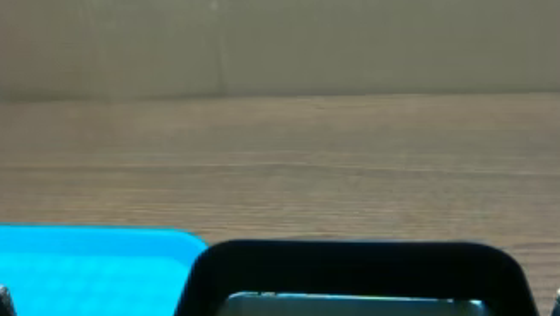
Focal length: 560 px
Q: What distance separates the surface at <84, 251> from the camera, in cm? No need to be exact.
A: 42 cm
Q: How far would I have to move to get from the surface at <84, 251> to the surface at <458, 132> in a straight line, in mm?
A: 350 mm
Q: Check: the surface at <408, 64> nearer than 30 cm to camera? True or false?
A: false
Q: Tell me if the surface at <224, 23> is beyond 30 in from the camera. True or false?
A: false
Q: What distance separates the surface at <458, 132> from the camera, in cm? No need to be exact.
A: 53 cm
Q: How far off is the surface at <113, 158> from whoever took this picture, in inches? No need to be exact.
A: 22 in
